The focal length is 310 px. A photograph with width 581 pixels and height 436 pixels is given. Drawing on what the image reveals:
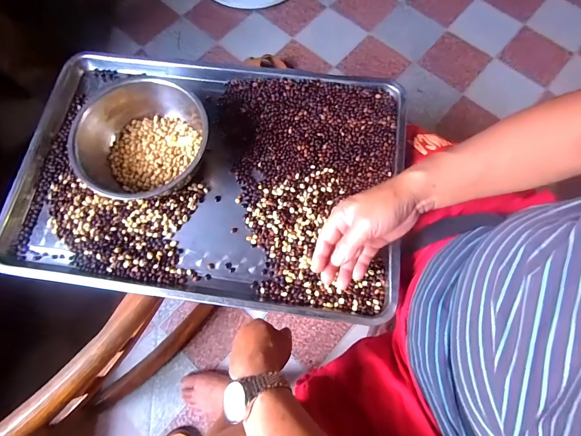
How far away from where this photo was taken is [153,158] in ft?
1.57

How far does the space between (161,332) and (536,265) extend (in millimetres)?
835

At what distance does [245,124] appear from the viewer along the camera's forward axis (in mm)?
515

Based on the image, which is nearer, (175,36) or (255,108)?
(255,108)

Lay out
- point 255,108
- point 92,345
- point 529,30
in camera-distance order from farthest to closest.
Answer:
1. point 529,30
2. point 255,108
3. point 92,345

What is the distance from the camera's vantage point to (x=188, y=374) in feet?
2.55

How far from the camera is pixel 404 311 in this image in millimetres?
403

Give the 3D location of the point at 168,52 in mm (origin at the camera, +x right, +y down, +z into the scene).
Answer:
(-449, -608, 1129)

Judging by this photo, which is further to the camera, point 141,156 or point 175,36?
point 175,36

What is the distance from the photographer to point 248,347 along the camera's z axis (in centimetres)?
39.2

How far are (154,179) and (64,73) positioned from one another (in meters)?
0.27

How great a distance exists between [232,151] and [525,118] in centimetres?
39.5

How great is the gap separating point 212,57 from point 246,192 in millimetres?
831

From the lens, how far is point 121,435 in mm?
747

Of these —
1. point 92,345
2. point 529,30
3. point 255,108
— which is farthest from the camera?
point 529,30

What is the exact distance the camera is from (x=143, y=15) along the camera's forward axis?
1164 mm

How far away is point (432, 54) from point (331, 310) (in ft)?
3.19

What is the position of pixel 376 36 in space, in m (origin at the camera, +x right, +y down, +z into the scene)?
(0.303, -0.636, 1.076)

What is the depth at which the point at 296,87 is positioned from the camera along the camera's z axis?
51.6cm

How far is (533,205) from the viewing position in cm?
41.1

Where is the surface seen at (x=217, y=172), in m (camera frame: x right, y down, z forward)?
(-0.120, -0.074, 0.501)

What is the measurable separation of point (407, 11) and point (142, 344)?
54.51 inches

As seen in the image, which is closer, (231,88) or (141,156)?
(141,156)
